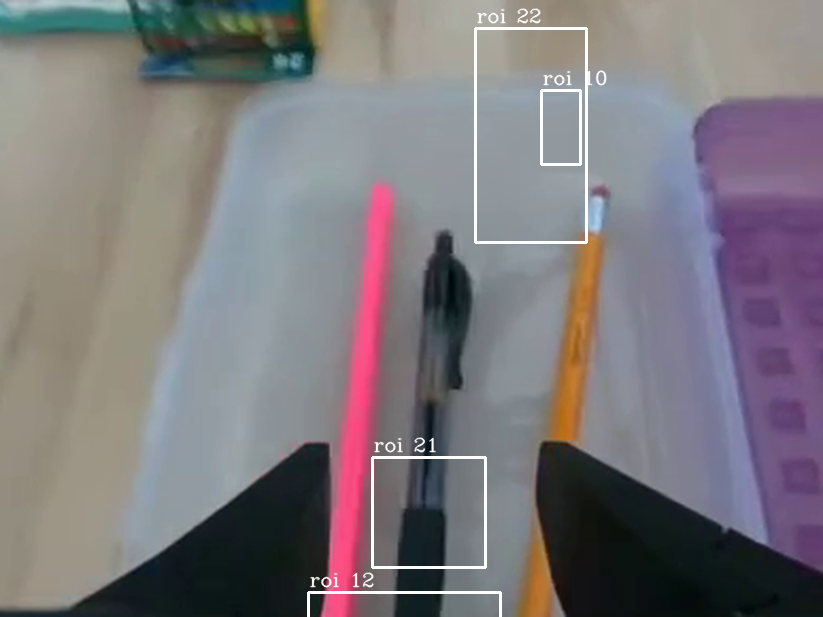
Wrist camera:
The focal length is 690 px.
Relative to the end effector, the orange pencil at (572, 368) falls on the right.
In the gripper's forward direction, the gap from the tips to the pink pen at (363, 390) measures 3.3 inches.
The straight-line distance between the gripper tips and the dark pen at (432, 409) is 3.2 inches.
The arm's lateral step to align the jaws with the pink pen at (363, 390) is 0.5 inches to the left.
